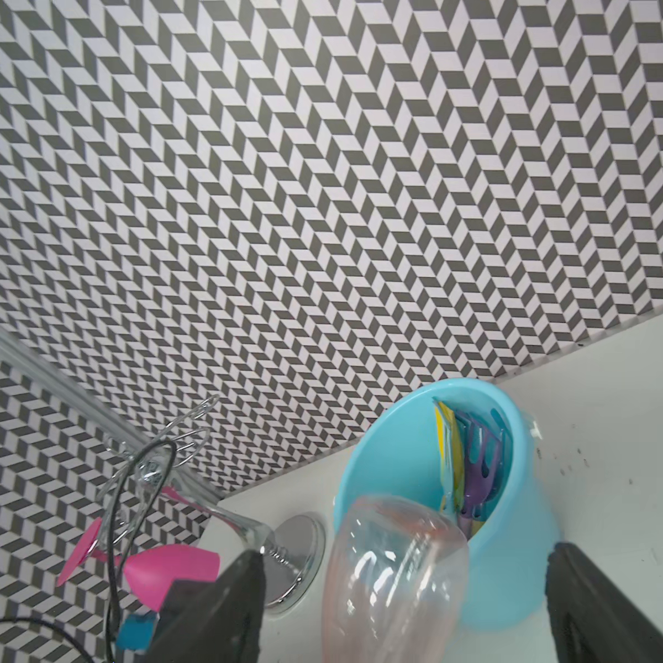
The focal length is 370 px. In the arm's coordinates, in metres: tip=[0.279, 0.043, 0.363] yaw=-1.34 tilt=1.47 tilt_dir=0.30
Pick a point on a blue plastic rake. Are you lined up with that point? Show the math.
Blue plastic rake: pixel (499, 454)
Spot straight below the gripper: below the image
Error right in the image ≈ -0.015 m
Error up in the image ≈ 0.221 m
Image right, in the arm's axes = (cos(yaw), sin(yaw)) = (cos(-1.34), sin(-1.34)) = (0.229, -0.973)
Image up, in the arm's axes = (-sin(yaw), cos(yaw)) = (0.973, 0.229)
Move = error right × image right + error up × image up = -0.015 × (0.229, -0.973) + 0.221 × (0.973, 0.229) = (0.212, 0.065) m
New position = tip + move = (0.279, 0.043) + (0.212, 0.065) = (0.491, 0.108) m
Length of the move = √(0.212² + 0.065²) = 0.222 m
Lined up (within 0.02 m)? 0.222 ≥ 0.02, so no
